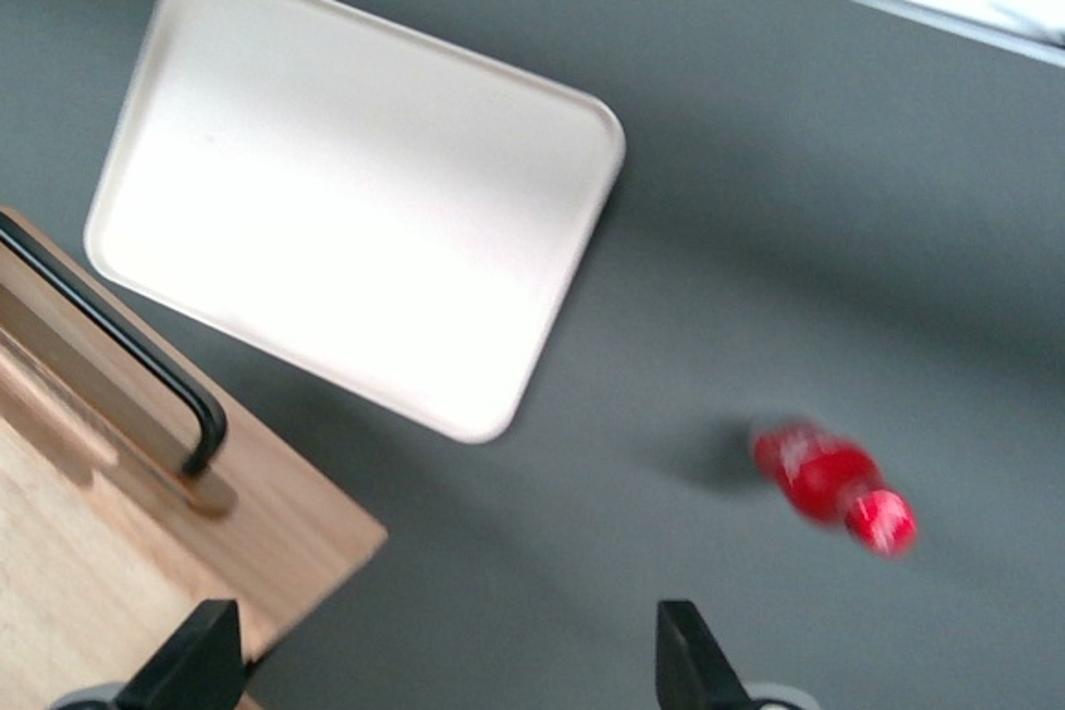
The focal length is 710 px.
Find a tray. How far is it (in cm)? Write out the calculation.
Position in the image: (355, 194)
Edge pixels: (127, 98), (567, 286)
Size in the image = √((567 - 127)² + (286 - 98)²) = 478 px
Actual size ≈ 39.0 cm
Distance = focal length × actual size / size in the image = 710 × 39.0 / 478 = 57.9 cm
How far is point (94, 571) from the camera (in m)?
0.358
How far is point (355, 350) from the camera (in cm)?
56.1
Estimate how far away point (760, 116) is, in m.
0.504
